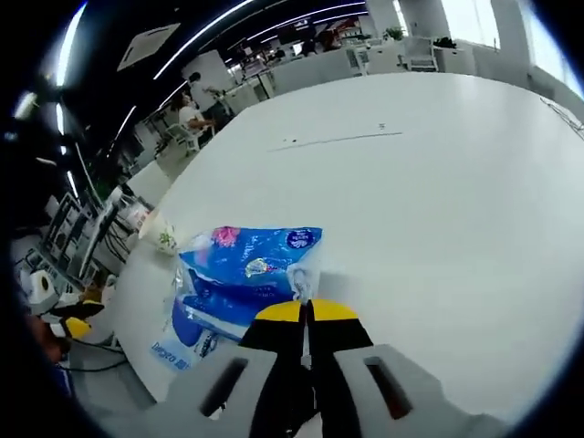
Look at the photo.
Query: So how far away from us is the worktop at (457, 200) in this picture, in centimeters? A rough figure will do.
Result: about 18 cm
Query: So how far away from us is the tissue pack at (245, 273) in this picture, in centimeters? A rough figure will do.
Result: about 14 cm
Query: So how far away from us is the spot at pixel (453, 115) in this picture, in centimeters? A rough figure will do.
Result: about 29 cm
Query: So how far away from us is the spot at pixel (321, 200) in this picture, in centimeters? A rough figure will do.
Result: about 27 cm
Query: So how far away from us is the spot at pixel (265, 267) in this picture, in centimeters? A rough figure will do.
Result: about 14 cm
Query: So how far away from us is the spot at pixel (291, 271) in this picture, in centimeters? A rough figure will do.
Result: about 13 cm
Query: What distance is the spot at pixel (147, 215) from the camera at, in centimeters? A rough figure will do.
Result: about 31 cm
